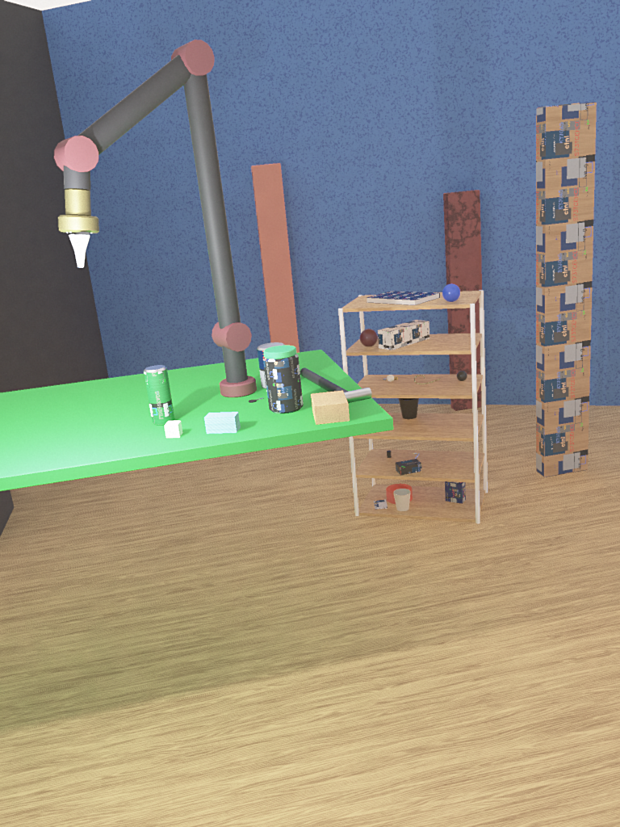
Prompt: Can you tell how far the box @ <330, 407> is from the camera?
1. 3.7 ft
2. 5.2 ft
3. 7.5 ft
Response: 2

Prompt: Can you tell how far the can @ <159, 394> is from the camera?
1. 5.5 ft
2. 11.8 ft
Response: 1

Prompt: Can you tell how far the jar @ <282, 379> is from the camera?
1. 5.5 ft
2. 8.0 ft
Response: 1

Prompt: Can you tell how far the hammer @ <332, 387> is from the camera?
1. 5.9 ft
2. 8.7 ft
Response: 1

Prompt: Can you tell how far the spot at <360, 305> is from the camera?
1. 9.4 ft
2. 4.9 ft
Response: 1

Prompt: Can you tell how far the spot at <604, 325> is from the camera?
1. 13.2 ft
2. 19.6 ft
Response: 1

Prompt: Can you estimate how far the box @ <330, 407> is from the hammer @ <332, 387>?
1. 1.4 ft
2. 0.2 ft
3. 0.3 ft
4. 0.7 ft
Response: 4

